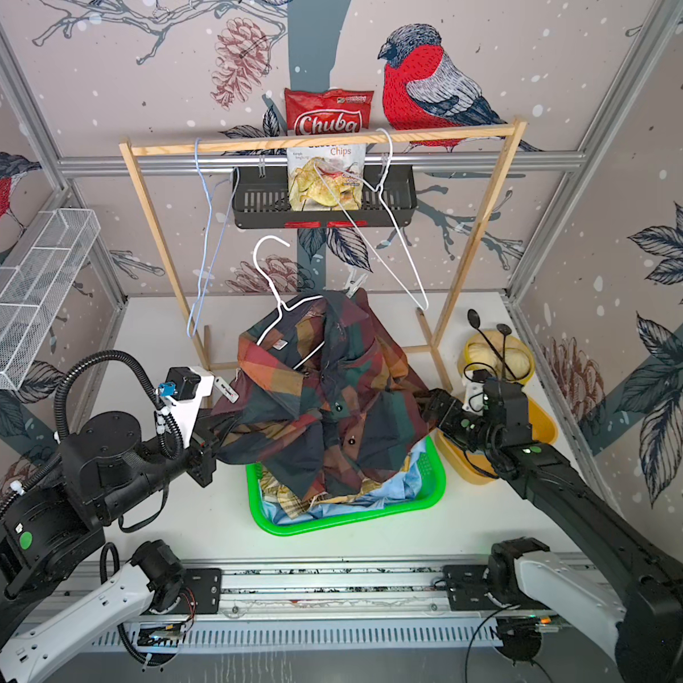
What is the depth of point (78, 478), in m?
0.39
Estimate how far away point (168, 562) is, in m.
0.67
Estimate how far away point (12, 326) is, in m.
0.75
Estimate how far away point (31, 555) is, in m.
0.39
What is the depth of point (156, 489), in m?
0.48
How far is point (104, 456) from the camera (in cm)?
39.0
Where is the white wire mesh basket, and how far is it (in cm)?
(12, 318), 76.4 cm
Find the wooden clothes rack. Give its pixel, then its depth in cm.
(197, 338), 96.3 cm
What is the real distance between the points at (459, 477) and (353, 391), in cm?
34.9
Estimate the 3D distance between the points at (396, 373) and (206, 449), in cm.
49.1
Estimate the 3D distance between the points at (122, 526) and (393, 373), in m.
0.56
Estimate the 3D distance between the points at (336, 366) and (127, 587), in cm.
46.5
